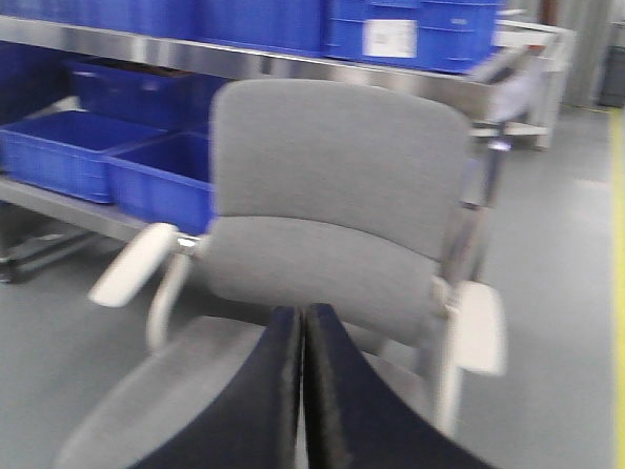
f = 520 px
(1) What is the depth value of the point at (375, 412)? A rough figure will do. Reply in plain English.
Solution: In camera coordinates, the point at (375, 412) has a depth of 76 mm.
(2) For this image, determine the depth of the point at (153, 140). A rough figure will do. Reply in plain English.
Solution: The distance from the camera to the point at (153, 140) is 1573 mm.
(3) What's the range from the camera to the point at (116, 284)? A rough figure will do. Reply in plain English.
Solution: The distance between the lens and the point at (116, 284) is 800 mm.
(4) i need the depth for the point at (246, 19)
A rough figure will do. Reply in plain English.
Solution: The camera sees the point at (246, 19) at a depth of 1181 mm.
